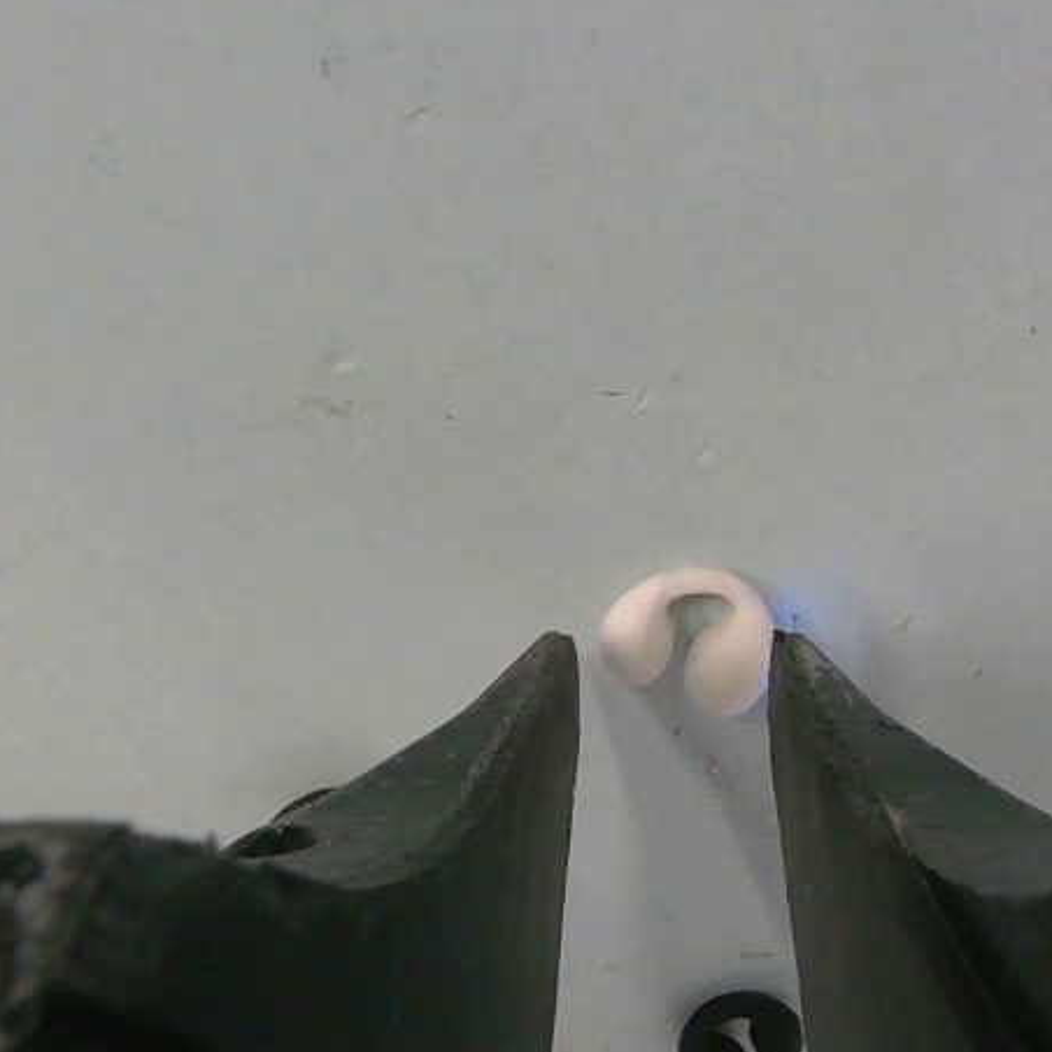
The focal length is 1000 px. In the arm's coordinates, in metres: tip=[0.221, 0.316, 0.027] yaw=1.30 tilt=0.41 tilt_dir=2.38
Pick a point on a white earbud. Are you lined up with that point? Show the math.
White earbud: at (729, 645)
Going straight down, the gripper lands at: (652, 595)
Error right in the image ≈ 0.012 m
Error up in the image ≈ -0.011 m
Image right, in the arm's axes = (cos(yaw), sin(yaw)) = (cos(1.30), sin(1.30)) = (0.267, 0.964)
Image up, in the arm's axes = (-sin(yaw), cos(yaw)) = (-0.964, 0.267)
Move = error right × image right + error up × image up = 0.012 × (0.267, 0.964) + (-0.011) × (-0.964, 0.267) = (0.014, 0.009) m
Target = tip + move = (0.221, 0.316) + (0.014, 0.009) = (0.235, 0.325) m
Length of the move = √(0.014² + 0.009²) = 0.017 m
Lined up (within 0.02 m)? 0.017 < 0.02, so yes
